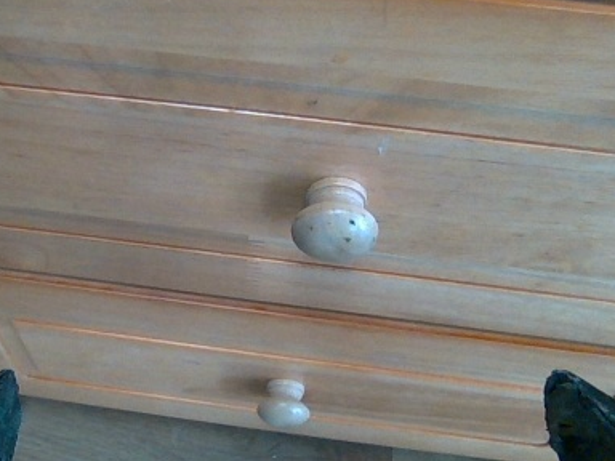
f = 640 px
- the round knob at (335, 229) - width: 2.2 cm
